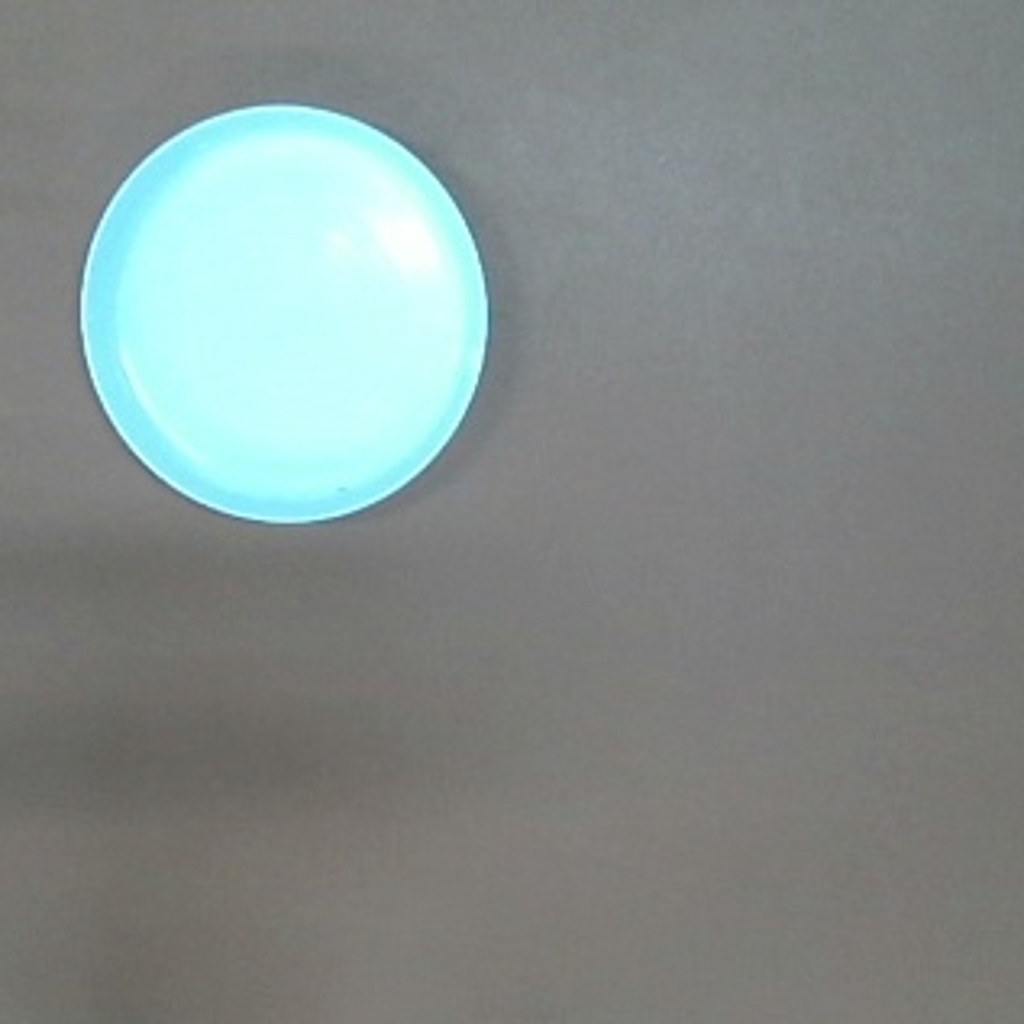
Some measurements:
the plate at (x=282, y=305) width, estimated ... 183 mm
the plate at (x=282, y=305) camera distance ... 574 mm
